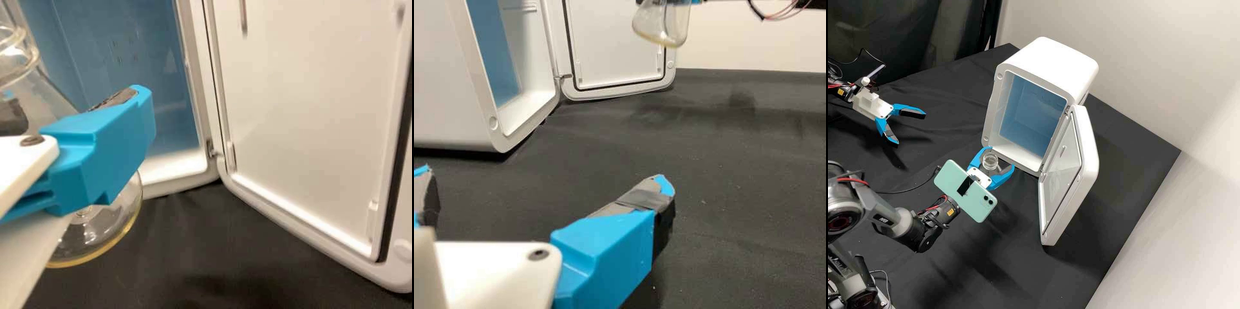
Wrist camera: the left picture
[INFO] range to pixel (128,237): 0.373 meters.
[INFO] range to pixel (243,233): 0.344 meters.
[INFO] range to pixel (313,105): 0.238 meters.
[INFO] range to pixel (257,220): 0.359 meters.
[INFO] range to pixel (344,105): 0.214 meters.
